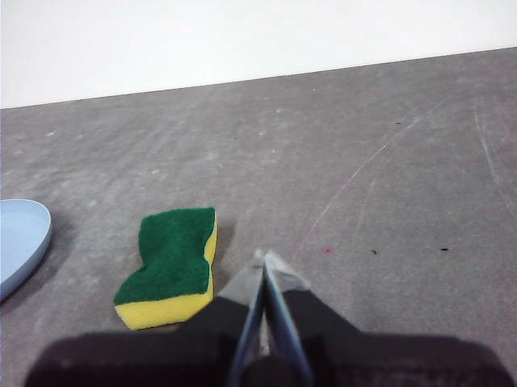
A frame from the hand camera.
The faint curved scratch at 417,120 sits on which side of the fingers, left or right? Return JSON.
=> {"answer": "right"}
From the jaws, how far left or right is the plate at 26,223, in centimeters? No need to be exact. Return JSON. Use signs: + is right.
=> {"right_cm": -26}
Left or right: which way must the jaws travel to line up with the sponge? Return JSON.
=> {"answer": "left"}
